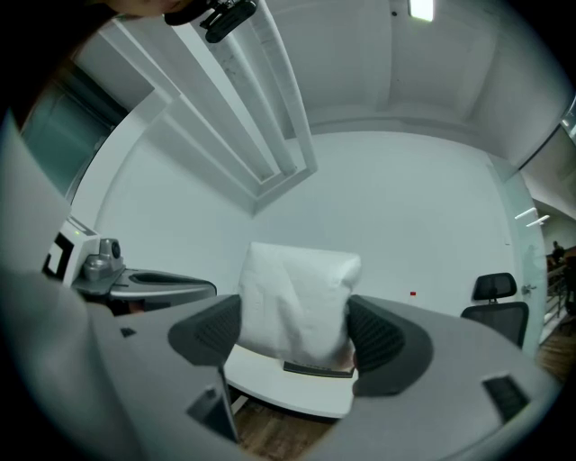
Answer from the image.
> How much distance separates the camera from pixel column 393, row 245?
Close to 73.9 centimeters.
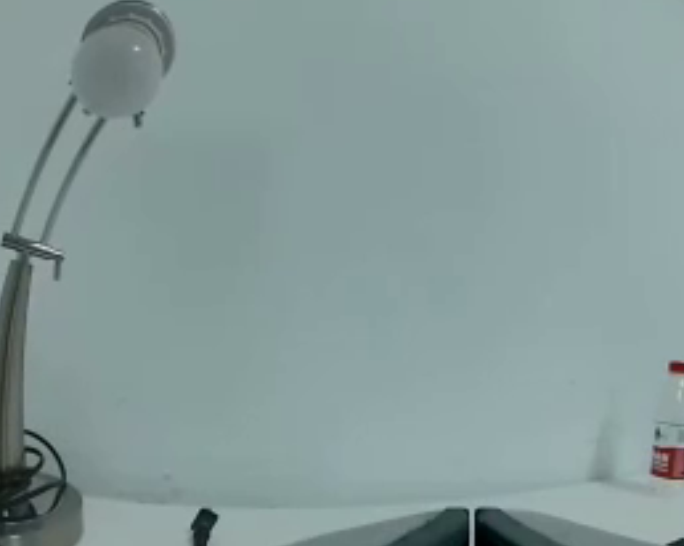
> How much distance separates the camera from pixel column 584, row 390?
Close to 56.6 centimeters.
